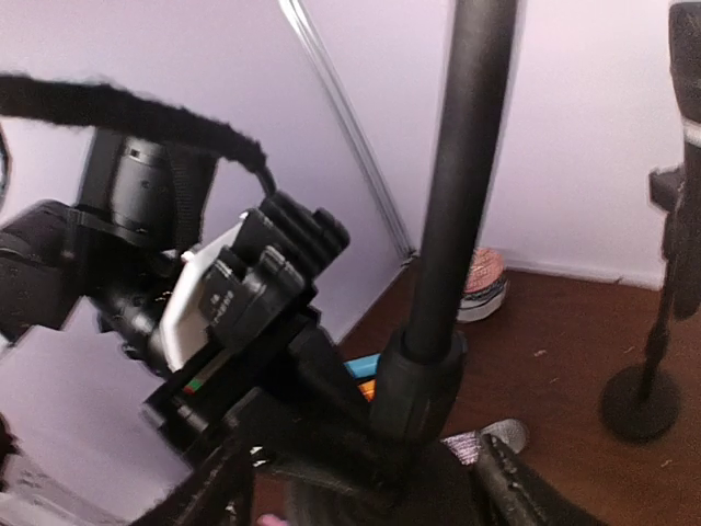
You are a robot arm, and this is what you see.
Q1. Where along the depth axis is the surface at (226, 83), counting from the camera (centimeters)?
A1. around 55.3 cm

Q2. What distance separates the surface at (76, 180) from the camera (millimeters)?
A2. around 417 mm

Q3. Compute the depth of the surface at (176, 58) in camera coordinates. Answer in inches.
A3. around 19.1 in

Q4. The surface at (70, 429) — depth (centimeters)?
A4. around 42.3 cm

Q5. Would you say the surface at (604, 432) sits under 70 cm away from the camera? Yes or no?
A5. yes

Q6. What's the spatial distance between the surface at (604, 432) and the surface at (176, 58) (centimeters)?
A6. around 80.8 cm

